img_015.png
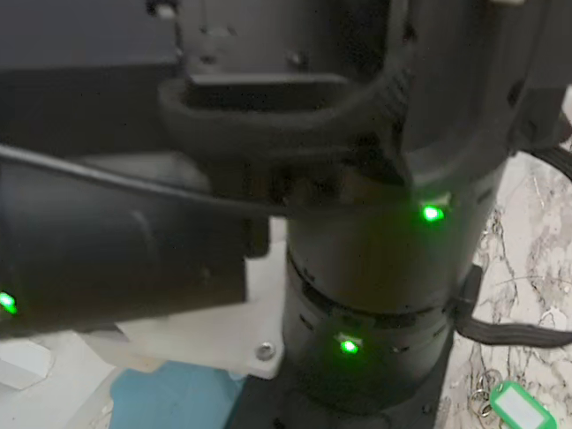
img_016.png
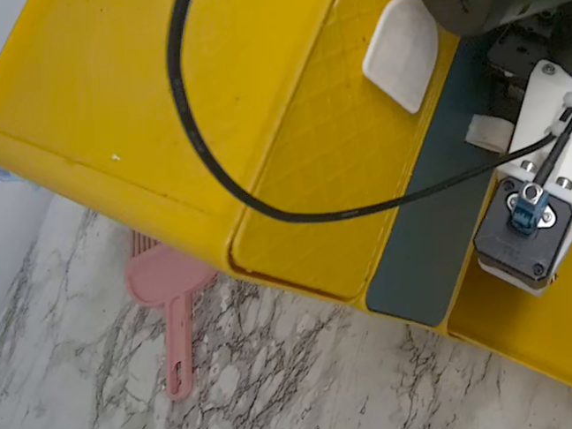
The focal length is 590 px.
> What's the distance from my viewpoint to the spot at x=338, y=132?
218 mm.
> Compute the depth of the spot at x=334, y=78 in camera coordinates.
211 mm.
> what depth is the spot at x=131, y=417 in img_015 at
508 mm.
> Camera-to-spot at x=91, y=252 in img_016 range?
657 mm.
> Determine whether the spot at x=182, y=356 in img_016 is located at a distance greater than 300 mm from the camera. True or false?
True.
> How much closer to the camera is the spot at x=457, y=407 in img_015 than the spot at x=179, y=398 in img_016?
152 mm.
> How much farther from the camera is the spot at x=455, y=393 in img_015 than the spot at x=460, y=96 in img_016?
111 mm.
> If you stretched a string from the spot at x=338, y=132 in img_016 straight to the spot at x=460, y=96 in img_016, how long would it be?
76 mm.
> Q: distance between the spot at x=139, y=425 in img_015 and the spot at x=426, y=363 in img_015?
358 mm.
